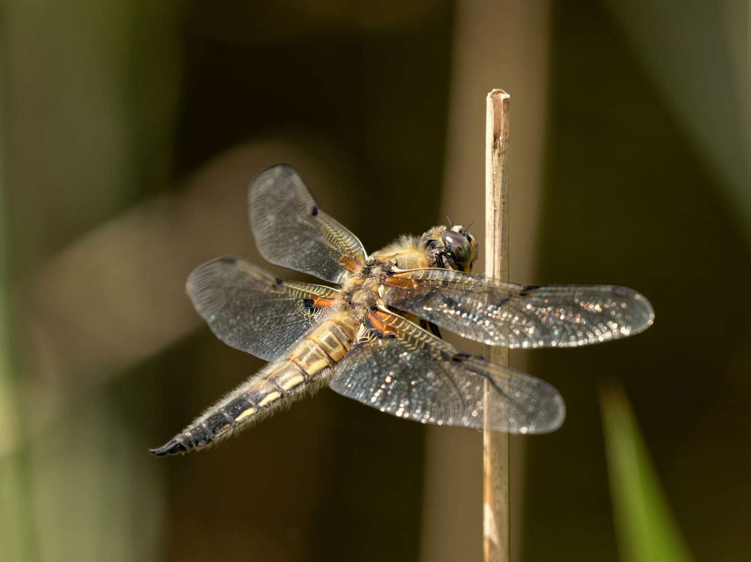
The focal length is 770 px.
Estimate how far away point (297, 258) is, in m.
0.109
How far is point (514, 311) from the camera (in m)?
0.087
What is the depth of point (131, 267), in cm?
13.8
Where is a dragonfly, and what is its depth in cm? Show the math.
Pixel: (387, 322)
Opposite edges: (192, 299), (643, 330)
Span in the image = sqrt((643 - 192)^2 + (330 - 299)^2) = 452 px
True span ≈ 5.6 cm
Depth = focal length * true span / span in the image = 770 * 5.6 / 452 = 9.5 cm
